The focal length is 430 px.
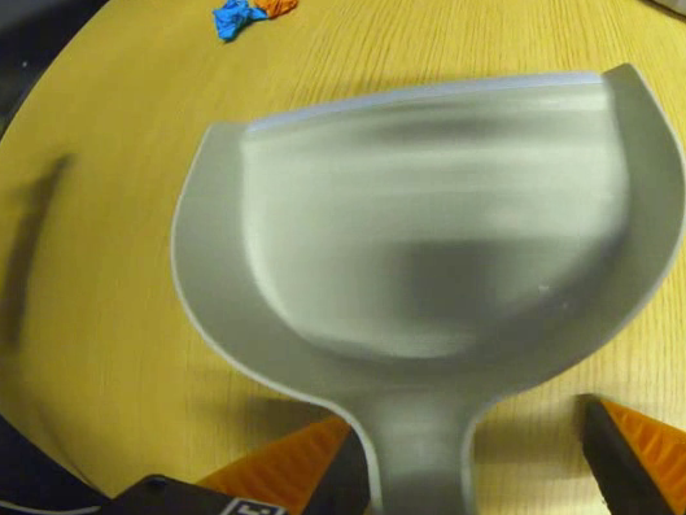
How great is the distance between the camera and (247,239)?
7.51 inches

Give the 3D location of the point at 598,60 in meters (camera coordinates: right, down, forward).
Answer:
(0.124, -0.118, 0.163)

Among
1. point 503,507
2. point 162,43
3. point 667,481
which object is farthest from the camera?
point 162,43

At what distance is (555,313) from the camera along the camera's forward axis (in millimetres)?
135

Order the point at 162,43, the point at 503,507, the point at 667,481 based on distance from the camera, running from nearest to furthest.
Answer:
the point at 667,481 → the point at 503,507 → the point at 162,43

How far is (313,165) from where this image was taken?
0.611 ft

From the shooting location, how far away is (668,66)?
14.7 cm

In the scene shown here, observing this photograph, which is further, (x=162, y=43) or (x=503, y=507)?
(x=162, y=43)

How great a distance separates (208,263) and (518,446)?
0.147 meters

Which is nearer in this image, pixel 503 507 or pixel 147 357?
pixel 503 507

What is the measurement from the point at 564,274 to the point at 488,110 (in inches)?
3.32

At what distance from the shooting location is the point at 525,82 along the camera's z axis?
0.151m

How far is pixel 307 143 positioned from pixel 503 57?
112mm

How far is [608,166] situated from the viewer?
138 millimetres

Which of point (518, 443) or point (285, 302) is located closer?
point (518, 443)

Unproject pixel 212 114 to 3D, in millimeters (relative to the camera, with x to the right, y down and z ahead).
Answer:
(-86, -93, 233)

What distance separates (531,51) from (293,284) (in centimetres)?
17.7

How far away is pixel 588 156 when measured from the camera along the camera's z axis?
0.467ft

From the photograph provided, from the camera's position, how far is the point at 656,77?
0.148 metres

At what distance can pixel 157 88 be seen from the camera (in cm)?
26.9

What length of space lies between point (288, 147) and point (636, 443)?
0.637 feet

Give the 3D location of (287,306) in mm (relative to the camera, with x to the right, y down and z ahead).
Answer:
(-25, 24, 177)

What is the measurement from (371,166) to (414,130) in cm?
2.6
